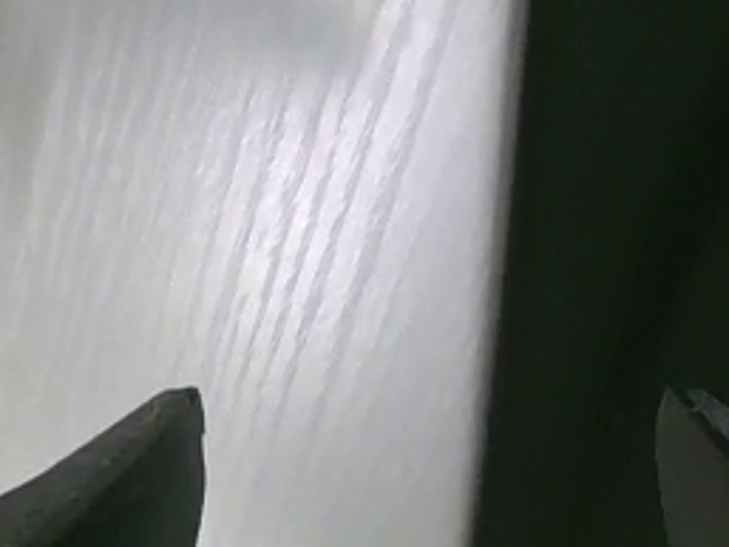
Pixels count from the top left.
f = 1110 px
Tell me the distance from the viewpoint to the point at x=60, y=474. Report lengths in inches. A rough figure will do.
around 4 in

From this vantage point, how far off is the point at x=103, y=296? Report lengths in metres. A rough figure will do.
around 0.19 m

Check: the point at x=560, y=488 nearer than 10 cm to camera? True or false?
false

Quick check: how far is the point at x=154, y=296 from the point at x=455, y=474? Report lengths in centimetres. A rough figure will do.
around 8 cm

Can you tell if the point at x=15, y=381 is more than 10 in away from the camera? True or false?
false

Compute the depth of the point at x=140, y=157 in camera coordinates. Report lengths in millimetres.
around 175 mm

